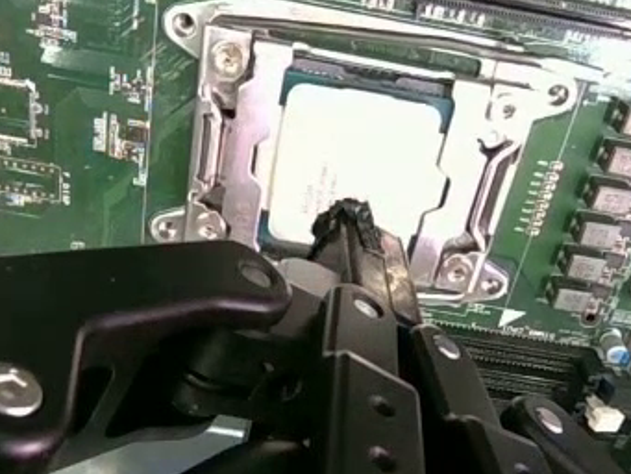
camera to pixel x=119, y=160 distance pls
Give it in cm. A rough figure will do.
Around 20 centimeters

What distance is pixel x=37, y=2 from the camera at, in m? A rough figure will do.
Around 0.18 meters

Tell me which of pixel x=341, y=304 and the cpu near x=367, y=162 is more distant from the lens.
The cpu near x=367, y=162

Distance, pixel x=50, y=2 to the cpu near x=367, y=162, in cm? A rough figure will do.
Around 9 centimeters

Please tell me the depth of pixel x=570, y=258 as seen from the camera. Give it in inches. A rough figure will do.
Around 8 inches

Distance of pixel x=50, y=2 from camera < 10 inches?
Yes

